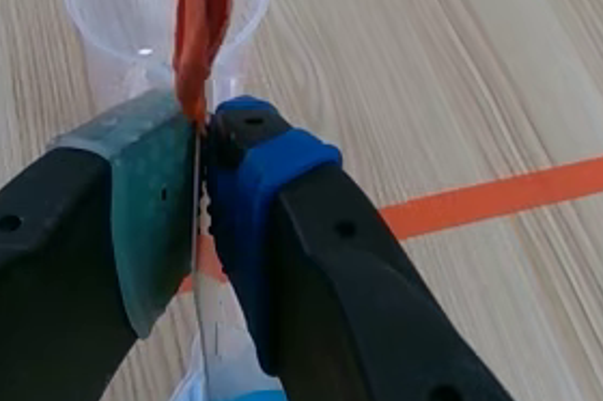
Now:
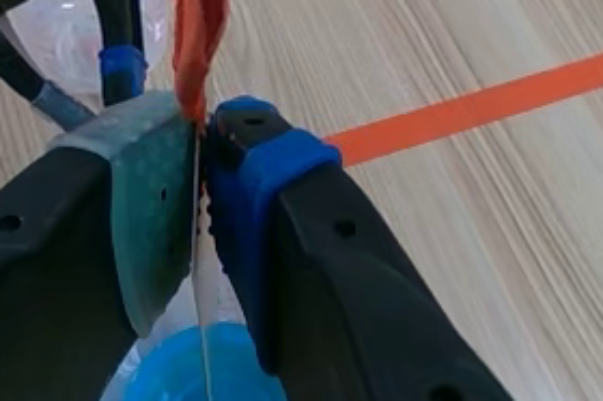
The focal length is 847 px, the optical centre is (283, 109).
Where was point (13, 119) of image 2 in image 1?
hidden
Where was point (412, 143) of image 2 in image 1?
[480, 217]
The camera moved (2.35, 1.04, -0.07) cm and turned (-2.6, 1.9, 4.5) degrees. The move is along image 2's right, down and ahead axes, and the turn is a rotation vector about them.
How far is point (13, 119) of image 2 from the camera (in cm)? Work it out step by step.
Same point in image 1: hidden, so can't triangulate
Depth: about 44.6 cm
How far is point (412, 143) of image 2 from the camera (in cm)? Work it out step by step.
Same point in image 1: (480, 217)
Lens distortion: small
With the camera's turn undone = (480, 217) rotated by (2.6, -1.9, -4.5) degrees = (456, 163)
Shift in x = 456 - 412 = 44 px
Pixels from centre = 456 - 283 = 173 px
Depth = (focal length * move right - pixels from centre * move ahead) / shift = (847 * 2.35 - 173 * (-0.07)) / 44 = (1990.45 - (-12.11)) / 44 = 2002.56 / 44 = 45.5 cm
